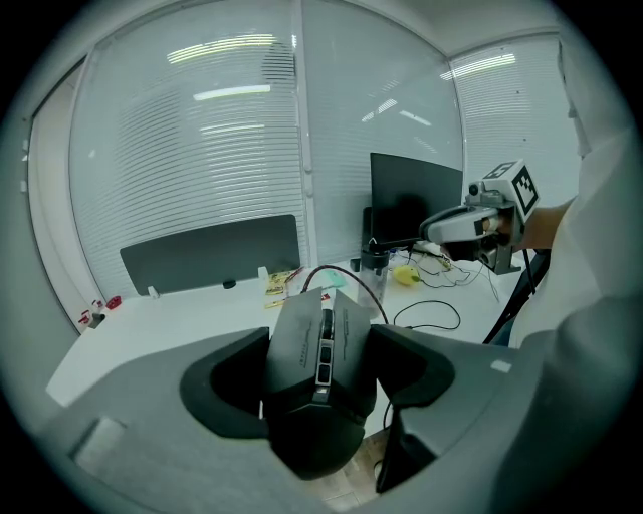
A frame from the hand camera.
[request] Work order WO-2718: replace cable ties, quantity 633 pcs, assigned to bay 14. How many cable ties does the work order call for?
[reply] The work order calls for 633 pcs of cable ties.
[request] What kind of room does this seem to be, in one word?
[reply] Office
[request] Of the two, point x=228, y=215 and point x=361, y=340, which is closest to the camera? Return JSON.
[reply] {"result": "point x=361, y=340"}
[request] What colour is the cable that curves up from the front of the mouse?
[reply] The cable looks dark reddish-brown.
[request] Guess how far the black computer mouse at x=306, y=336 is from the lens. Give it in cm. Round it. Return JSON.
[reply] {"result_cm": 10}
[request] What's the depth to point x=254, y=245? Give it in cm. Round it. Return JSON.
[reply] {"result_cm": 56}
[request] Find the distance between point x=216, y=172 and the camera. Give it in cm. Round it. Return JSON.
[reply] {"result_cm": 46}
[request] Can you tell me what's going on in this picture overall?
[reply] A gripper is holding a computer mouse in the foreground, seen through a wide fisheye lens. Behind it are dark screens, loose cables and a few small items, with glass panels and blinds at the back. On the right, someone's hand is holding a device with a black-and-white marker cube on it.
